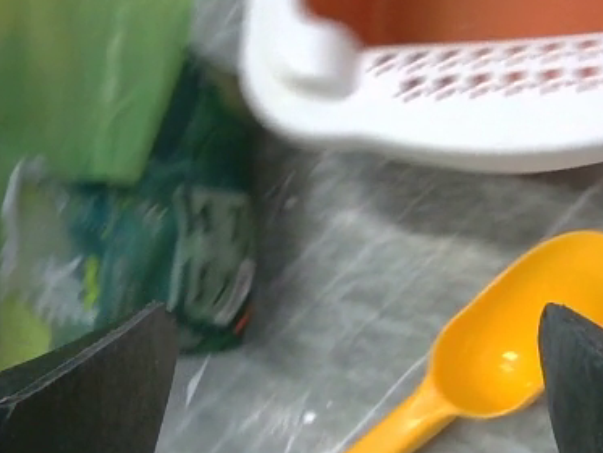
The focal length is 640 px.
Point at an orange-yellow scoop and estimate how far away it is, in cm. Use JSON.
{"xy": [485, 369], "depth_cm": 34.9}
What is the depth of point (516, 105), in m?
0.284
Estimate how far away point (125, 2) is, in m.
0.326
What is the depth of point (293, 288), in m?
0.420
